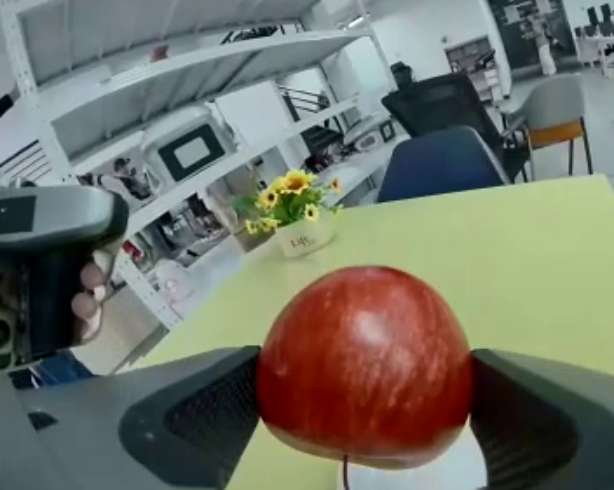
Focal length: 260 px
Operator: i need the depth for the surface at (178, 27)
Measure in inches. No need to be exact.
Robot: 47 in
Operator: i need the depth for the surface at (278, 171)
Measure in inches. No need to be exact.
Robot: 166 in
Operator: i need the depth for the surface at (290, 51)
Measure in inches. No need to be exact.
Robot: 50 in
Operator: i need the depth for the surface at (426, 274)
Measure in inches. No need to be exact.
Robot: 13 in
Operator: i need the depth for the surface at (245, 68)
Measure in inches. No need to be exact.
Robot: 50 in
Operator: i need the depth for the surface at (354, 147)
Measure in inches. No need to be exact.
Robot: 74 in
